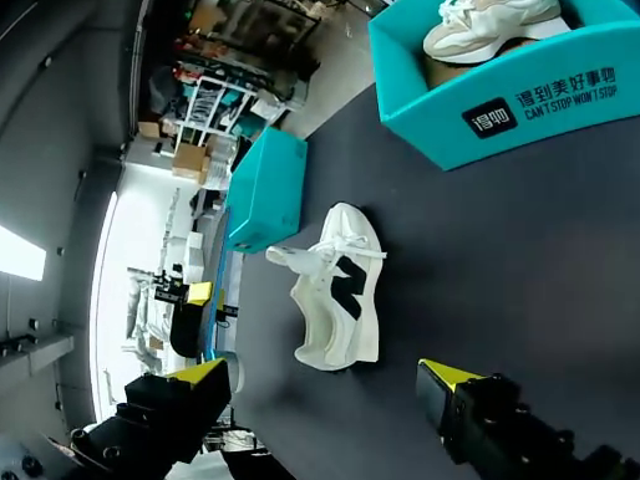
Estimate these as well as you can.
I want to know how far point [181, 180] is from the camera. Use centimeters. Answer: Depth: 450.7cm.
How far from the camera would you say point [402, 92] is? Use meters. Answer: 0.317m or so.
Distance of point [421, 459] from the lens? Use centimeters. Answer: I'd estimate 24.8cm.
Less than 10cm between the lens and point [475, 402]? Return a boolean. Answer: true
